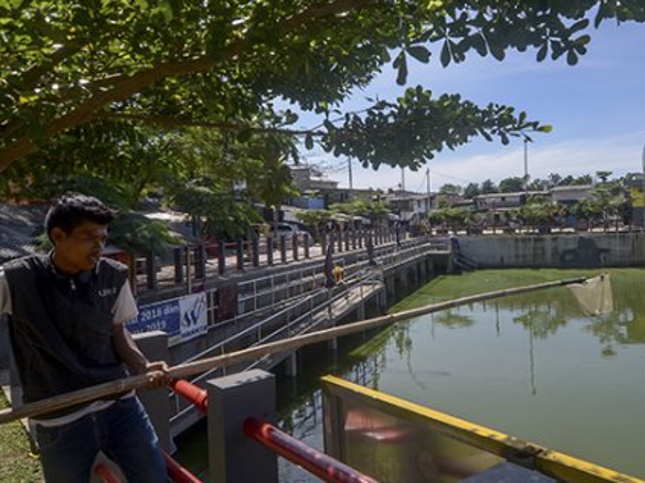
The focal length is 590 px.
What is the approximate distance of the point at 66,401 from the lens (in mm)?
2005

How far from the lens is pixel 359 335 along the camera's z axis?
55.8ft

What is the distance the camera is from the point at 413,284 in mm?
27841

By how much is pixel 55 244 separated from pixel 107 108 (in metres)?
1.04

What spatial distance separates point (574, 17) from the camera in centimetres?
220

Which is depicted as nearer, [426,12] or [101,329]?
[101,329]

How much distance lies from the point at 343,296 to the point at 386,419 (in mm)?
14141

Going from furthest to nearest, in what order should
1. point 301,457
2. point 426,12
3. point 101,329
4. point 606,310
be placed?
point 606,310, point 426,12, point 101,329, point 301,457

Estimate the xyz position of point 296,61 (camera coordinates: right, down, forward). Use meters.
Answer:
(-0.12, -0.87, 2.86)

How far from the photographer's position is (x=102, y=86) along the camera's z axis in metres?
2.65

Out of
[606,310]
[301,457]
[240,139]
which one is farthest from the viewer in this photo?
[606,310]

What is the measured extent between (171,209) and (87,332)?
42.4 feet

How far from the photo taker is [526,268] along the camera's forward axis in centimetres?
3123

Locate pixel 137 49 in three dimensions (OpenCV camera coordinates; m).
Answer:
(-0.77, -0.82, 2.63)

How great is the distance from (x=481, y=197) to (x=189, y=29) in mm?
55690

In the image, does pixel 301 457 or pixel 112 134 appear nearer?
pixel 301 457

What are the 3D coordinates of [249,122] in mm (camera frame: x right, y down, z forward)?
(-424, -716, 3607)

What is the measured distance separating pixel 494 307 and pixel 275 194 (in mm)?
14722

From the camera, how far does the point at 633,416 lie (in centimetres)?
925

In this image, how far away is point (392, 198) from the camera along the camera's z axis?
57.0 meters

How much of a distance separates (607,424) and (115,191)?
8.39 metres

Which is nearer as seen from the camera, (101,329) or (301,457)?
(301,457)

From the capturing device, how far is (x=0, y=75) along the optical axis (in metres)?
2.45
